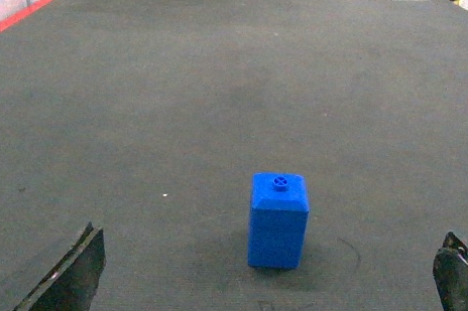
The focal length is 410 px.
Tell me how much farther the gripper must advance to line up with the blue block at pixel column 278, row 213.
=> Along the tool axis, the blue block at pixel column 278, row 213 sits beyond the tool tip by 0.166 m.
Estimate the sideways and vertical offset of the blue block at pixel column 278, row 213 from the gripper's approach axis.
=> In the gripper's frame, pointing the fingers straight at the blue block at pixel column 278, row 213 calls for a shift of 0.022 m right and 0.144 m down.
